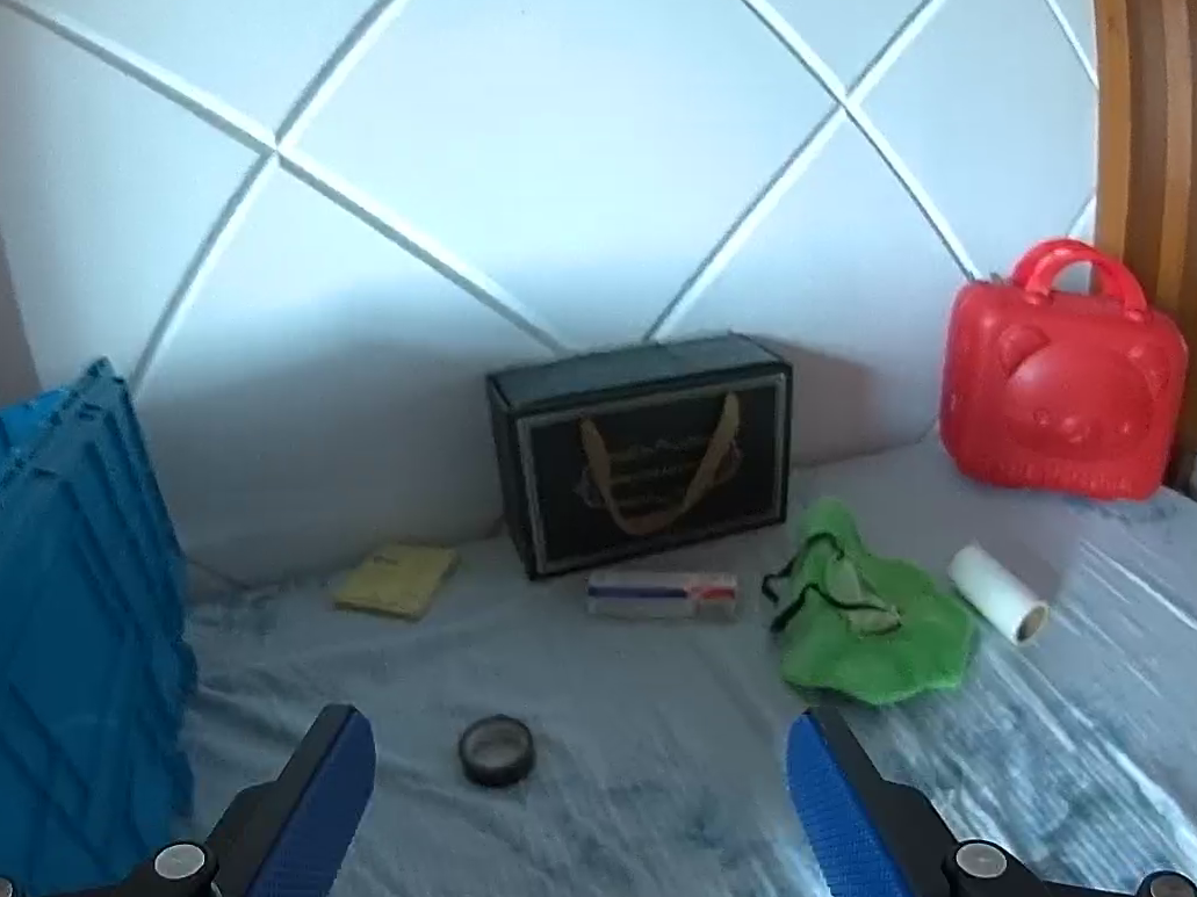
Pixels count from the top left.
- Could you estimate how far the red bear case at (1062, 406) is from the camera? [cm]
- The red bear case at (1062, 406) sits about 65.2 centimeters away.
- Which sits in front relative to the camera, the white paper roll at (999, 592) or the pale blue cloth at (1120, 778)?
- The pale blue cloth is closer to the camera.
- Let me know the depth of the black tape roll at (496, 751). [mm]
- Around 493 millimeters.
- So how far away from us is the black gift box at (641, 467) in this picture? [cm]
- I'd estimate 65.5 centimeters.
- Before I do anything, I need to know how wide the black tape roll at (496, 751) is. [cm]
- My estimate is 5.5 centimeters.
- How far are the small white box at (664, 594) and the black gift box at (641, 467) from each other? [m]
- approx 0.119 meters
